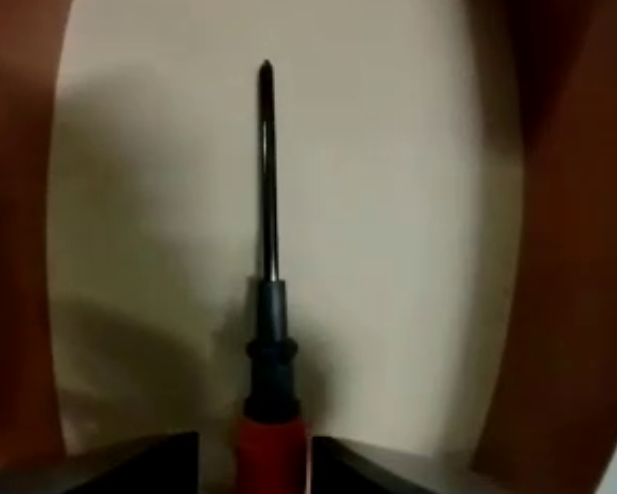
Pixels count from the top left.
In camera coordinates, the point at <254, 37> has a depth of 3.8 inches.
The range from the camera to the screwdriver at <269, 388> is 3.8 inches.
The z-distance from the camera to the point at <237, 26> is 3.8 inches.
The range from the camera to the point at <149, 199> is 3.7 inches.
Looking through the camera, the point at <449, 141> is about 3.9 inches away.
The camera is separated from the point at <360, 101> by 3.8 inches.
The point at <403, 339> has a depth from the camera of 3.9 inches.
From where the picture was taken, the point at <158, 150> is about 3.7 inches away.
